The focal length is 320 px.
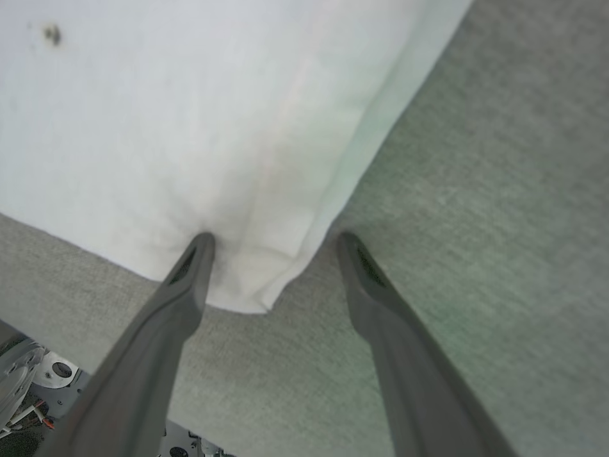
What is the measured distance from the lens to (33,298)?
0.106 m

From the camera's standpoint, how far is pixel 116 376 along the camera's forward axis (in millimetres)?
57

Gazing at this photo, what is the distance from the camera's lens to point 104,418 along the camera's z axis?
52 millimetres

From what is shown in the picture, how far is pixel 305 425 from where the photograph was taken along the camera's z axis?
0.108 metres

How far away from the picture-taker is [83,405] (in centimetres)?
5.3

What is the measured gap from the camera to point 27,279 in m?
0.103

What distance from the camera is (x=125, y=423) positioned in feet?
0.174

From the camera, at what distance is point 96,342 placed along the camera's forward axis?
0.109 m
